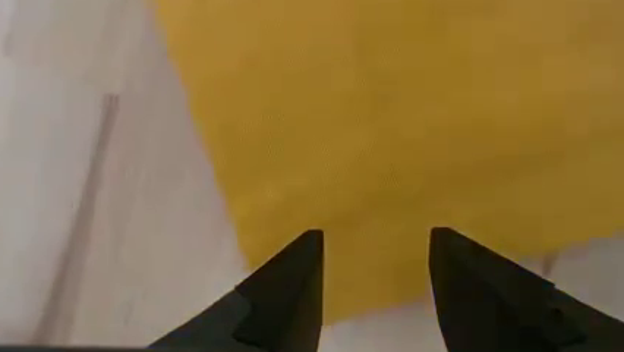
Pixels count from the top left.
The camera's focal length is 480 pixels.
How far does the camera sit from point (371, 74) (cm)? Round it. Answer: 13
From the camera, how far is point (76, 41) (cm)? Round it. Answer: 15
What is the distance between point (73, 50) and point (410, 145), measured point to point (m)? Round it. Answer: 0.11
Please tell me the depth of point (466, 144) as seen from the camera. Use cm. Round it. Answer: 13
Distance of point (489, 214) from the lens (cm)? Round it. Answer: 13
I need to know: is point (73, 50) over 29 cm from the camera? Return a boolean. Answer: false
